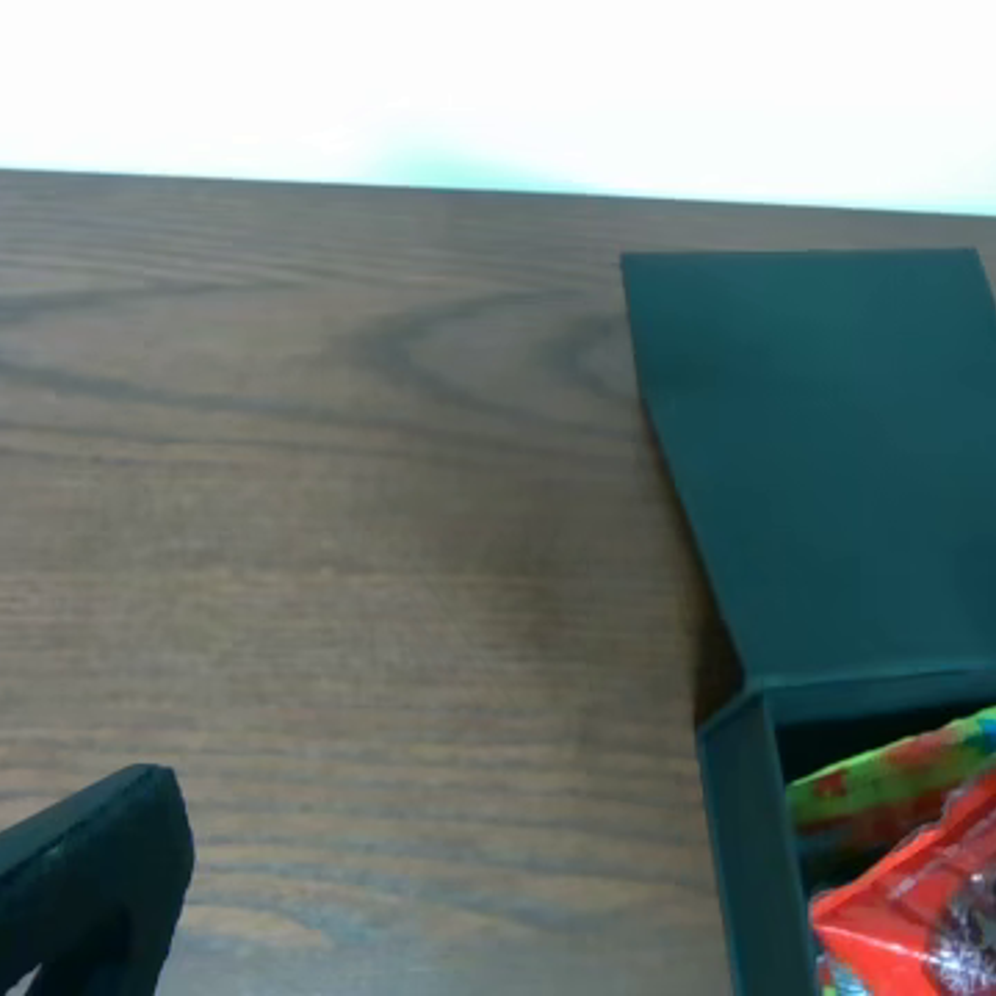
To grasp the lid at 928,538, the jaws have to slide right.
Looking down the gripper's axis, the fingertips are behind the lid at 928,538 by 10in.
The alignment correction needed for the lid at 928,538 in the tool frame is 5in to the right and 4in down.
